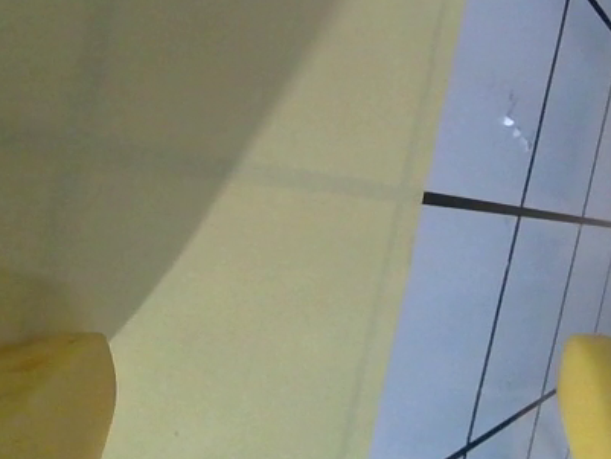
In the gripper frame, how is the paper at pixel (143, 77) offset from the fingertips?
3.0 centimeters to the left, 3.8 centimeters up and 2.3 centimeters forward

